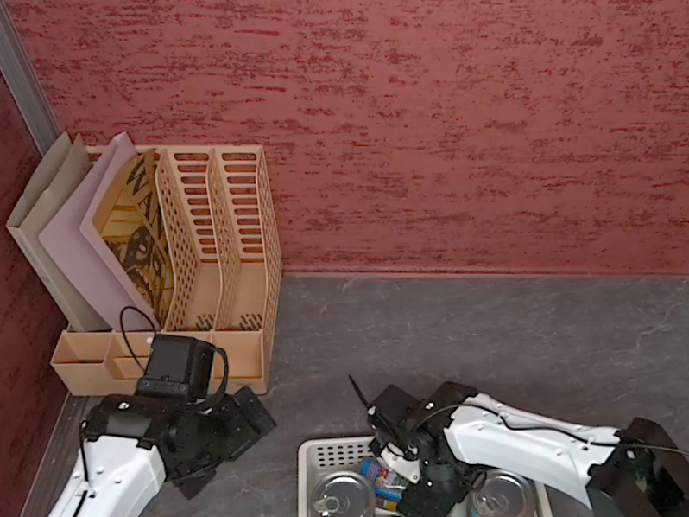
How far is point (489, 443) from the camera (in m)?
0.621
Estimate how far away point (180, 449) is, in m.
0.578
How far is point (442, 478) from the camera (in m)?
0.778
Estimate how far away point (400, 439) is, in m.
0.765
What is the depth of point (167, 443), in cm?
56.5
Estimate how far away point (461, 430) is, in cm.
64.6
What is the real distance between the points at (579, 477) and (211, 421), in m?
0.416
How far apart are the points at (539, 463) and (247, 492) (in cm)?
52.0
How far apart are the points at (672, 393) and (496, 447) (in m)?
0.589
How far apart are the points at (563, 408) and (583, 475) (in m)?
0.516
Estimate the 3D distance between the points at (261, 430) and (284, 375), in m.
0.337
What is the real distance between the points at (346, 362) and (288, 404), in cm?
12.8
